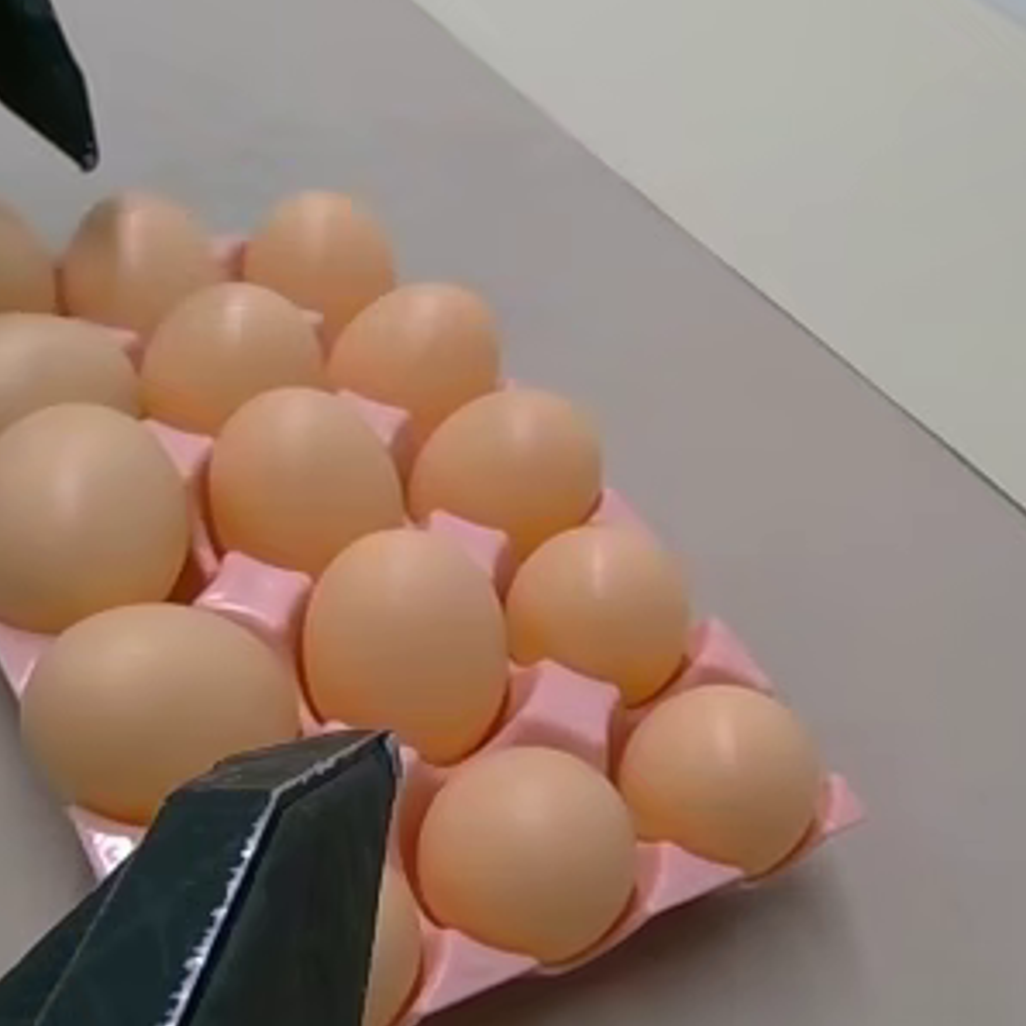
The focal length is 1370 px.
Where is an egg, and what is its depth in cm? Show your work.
Location: (525, 848)
Edge pixels: (426, 821), (631, 880)
Apparent span = √((631 − 426)² + (880 − 821)²) = 213 px
True span ≈ 3.8 cm
Distance from the camera = focal length × true span / apparent span = 1370 × 3.8 / 213 = 24.4 cm
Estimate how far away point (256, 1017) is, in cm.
6.8
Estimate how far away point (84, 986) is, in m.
0.063
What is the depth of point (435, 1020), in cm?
25.2
